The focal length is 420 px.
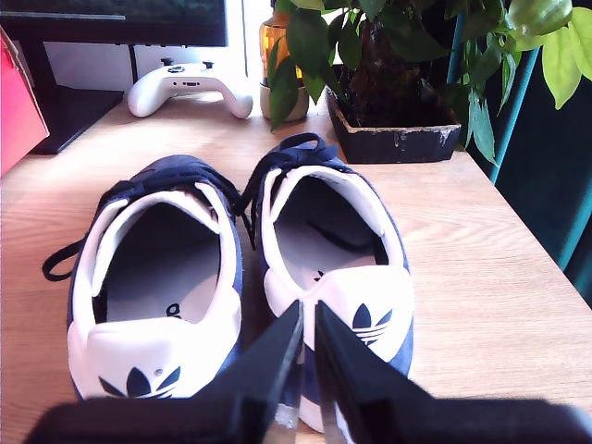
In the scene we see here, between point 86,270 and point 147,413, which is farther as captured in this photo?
point 86,270

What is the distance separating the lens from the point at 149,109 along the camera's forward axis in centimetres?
54.8

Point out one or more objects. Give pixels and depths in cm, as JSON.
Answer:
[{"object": "table", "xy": [480, 277], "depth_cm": 31.7}]

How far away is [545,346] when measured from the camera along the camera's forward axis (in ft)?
0.88

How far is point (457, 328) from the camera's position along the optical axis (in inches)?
10.92

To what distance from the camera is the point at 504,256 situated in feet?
1.10

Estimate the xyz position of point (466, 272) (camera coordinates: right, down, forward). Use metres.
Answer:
(0.125, 0.038, 0.320)

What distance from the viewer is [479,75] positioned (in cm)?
41.0

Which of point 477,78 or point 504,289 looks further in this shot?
point 477,78

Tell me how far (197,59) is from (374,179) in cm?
31.0

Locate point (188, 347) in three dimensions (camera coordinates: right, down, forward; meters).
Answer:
(-0.042, 0.047, 0.157)

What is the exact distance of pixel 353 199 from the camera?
0.25 metres

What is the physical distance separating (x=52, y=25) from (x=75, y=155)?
0.425 ft

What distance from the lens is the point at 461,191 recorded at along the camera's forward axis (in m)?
0.41

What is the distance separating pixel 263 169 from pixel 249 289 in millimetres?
87

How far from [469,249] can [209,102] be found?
412mm

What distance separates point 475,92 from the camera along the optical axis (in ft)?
1.56
